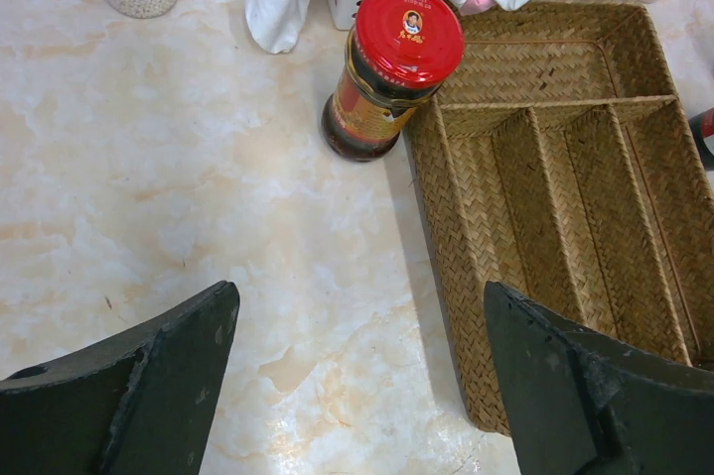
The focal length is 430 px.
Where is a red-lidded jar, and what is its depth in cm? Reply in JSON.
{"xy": [405, 36], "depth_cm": 24.3}
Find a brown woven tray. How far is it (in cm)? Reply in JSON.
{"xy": [572, 211], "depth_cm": 41.1}
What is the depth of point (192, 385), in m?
0.109
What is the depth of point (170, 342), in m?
0.097
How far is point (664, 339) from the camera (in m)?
0.348
